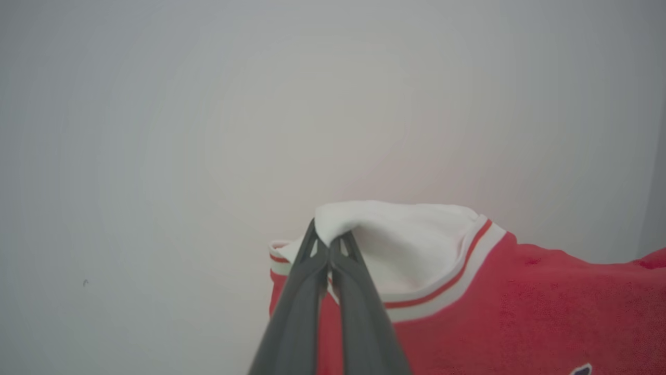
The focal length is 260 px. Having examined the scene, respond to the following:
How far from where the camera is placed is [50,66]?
233mm

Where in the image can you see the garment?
[520, 318]
